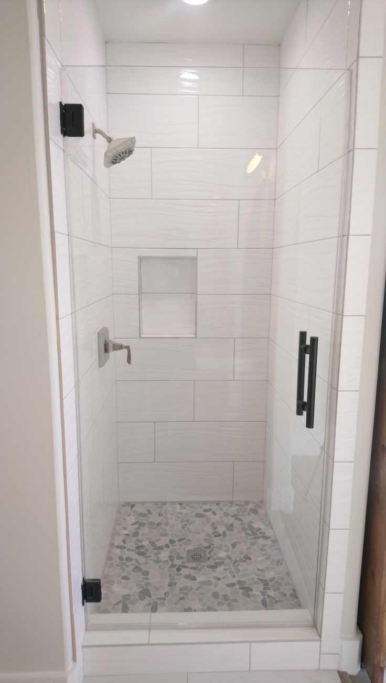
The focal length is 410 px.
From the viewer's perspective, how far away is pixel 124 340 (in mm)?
1745

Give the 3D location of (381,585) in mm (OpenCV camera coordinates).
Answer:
(589, 763, 1278)

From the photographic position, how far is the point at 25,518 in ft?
3.84

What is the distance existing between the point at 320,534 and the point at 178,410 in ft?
2.51

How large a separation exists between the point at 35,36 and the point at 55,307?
65 cm

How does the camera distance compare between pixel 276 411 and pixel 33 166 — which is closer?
pixel 33 166

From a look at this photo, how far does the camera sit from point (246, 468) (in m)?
1.90

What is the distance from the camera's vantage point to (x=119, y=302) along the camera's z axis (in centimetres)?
171

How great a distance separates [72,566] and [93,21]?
1.86 metres

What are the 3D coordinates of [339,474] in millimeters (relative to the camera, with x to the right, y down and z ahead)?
(468, 426, 1306)

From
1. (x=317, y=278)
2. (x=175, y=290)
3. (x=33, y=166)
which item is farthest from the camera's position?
(x=175, y=290)

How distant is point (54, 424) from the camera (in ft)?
3.71

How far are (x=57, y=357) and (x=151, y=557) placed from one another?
1.07 m

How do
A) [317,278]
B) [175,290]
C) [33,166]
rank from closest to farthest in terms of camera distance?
[33,166] < [317,278] < [175,290]

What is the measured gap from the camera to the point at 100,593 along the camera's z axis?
1.41 meters

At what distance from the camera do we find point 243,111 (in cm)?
163

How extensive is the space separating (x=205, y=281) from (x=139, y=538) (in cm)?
117

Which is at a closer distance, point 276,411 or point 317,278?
point 317,278

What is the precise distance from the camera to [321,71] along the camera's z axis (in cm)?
132

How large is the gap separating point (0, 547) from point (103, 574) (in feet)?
1.84

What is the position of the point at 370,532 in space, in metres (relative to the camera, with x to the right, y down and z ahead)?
(0.58, 0.62, 1.33)

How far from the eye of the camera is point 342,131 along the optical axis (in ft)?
3.96

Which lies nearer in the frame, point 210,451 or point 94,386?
point 94,386
